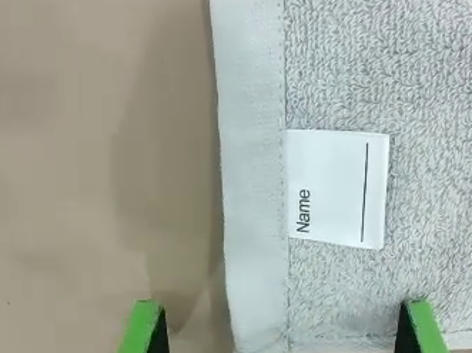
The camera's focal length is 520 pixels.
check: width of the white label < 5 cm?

Yes

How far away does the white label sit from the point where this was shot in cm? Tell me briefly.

Somewhere near 13.8 cm.

